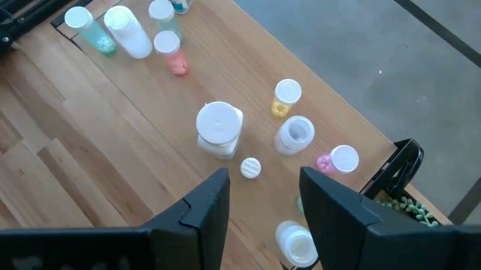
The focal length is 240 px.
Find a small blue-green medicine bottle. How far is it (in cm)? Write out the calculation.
Pixel: (80, 22)
Opposite edges: (84, 38), (98, 24)
Size in the image = √((98 − 84)² + (38 − 24)²) = 20 px
Actual size ≈ 2.4 cm
Distance from the camera = focal length × actual size ÷ size in the image = 240 × 2.4 ÷ 20 = 28.8 cm
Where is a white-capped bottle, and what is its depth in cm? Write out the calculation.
Pixel: (121, 22)
Opposite edges: (117, 40), (139, 24)
Size in the image = √((139 − 117)² + (40 − 24)²) = 27 px
Actual size ≈ 3.1 cm
Distance from the camera = focal length × actual size ÷ size in the image = 240 × 3.1 ÷ 27 = 27.6 cm
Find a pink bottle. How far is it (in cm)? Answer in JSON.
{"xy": [166, 40], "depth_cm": 25.8}
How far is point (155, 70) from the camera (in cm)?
32.0
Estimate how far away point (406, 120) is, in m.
1.37
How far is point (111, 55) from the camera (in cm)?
32.2
